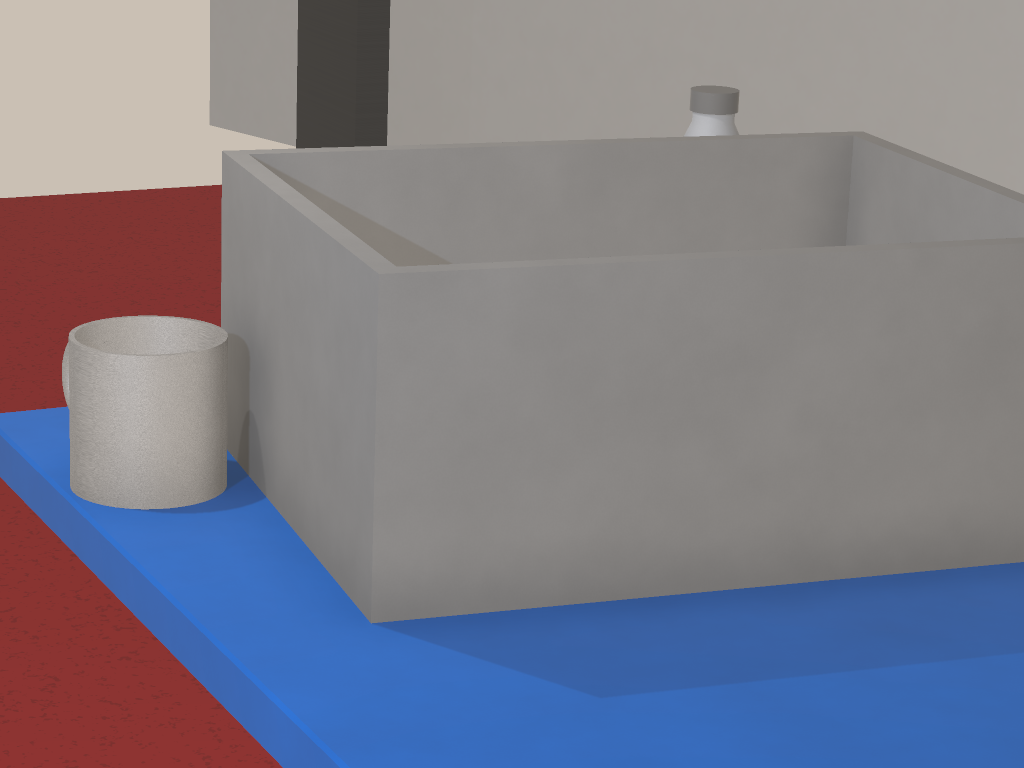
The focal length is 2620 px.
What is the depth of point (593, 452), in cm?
125.6
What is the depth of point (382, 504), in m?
1.23
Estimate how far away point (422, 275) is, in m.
1.20
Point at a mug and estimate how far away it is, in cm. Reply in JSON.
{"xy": [147, 411], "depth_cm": 137.5}
